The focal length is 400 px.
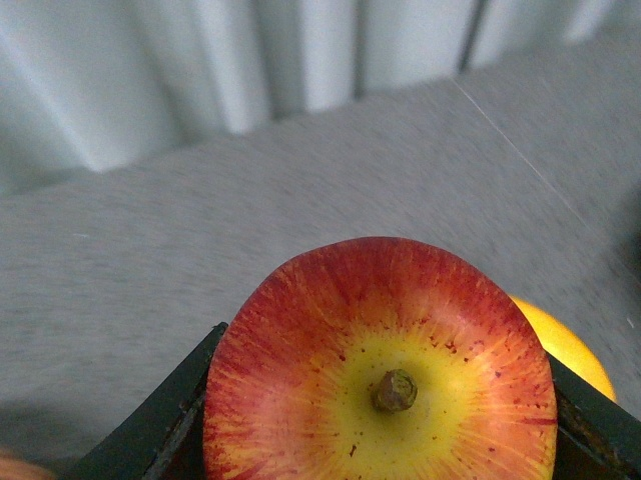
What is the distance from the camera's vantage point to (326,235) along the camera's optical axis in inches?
10.93

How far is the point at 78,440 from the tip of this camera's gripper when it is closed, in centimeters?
19.0

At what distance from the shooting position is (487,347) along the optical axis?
0.067m

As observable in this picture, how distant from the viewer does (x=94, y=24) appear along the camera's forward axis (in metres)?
0.263

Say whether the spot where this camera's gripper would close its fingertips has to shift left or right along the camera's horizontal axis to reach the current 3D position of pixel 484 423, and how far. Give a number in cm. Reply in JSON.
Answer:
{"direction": "right", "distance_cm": 1.7}

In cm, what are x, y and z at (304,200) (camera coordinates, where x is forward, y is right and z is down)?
(29.6, -1.1, -3.4)

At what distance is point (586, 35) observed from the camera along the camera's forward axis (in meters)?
0.396

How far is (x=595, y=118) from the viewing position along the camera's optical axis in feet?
1.096

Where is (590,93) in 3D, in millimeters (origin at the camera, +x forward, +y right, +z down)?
(352, 240, -136)

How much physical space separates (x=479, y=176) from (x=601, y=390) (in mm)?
168

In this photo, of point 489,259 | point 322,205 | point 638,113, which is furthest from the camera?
point 638,113

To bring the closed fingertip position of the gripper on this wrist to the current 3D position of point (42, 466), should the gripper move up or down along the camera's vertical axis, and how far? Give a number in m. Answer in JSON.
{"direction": "down", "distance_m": 0.091}

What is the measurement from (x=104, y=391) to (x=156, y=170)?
170 mm

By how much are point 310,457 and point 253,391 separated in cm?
1.3

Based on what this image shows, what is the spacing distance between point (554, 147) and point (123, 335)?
13.45 inches

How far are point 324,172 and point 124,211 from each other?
0.496 ft

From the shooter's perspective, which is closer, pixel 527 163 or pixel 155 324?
pixel 155 324

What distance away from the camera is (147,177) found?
312 mm

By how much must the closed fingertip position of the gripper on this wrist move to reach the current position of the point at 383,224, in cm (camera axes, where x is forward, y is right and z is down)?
(18.0, 3.5, -3.6)

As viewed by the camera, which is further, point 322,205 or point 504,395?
point 322,205

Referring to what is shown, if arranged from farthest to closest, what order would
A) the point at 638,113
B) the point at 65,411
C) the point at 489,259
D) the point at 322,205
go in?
the point at 638,113, the point at 322,205, the point at 489,259, the point at 65,411

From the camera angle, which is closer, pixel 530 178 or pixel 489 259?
pixel 489 259

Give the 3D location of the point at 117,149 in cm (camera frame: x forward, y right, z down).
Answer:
(33.0, -16.8, -8.0)

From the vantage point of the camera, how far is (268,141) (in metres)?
0.331

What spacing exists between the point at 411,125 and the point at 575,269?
167 millimetres

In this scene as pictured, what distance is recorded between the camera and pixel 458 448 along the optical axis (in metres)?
0.062

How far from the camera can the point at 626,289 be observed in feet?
0.811
